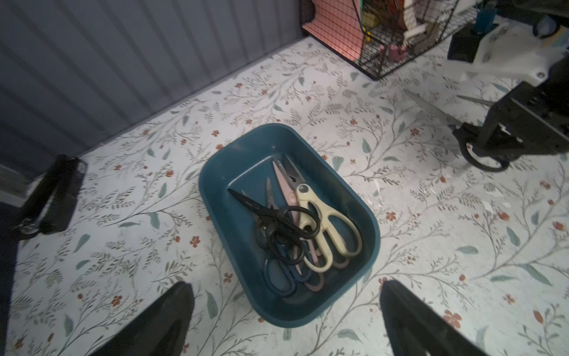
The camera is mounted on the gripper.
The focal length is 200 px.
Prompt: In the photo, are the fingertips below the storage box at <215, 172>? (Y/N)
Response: Y

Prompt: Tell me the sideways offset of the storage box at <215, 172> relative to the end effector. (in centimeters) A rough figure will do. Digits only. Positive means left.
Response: +11

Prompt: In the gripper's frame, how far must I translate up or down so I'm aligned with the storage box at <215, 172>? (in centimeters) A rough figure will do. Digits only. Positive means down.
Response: +5

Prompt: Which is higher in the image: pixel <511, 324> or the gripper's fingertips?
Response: the gripper's fingertips

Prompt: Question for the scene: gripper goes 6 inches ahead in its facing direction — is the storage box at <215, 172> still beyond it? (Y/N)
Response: Y

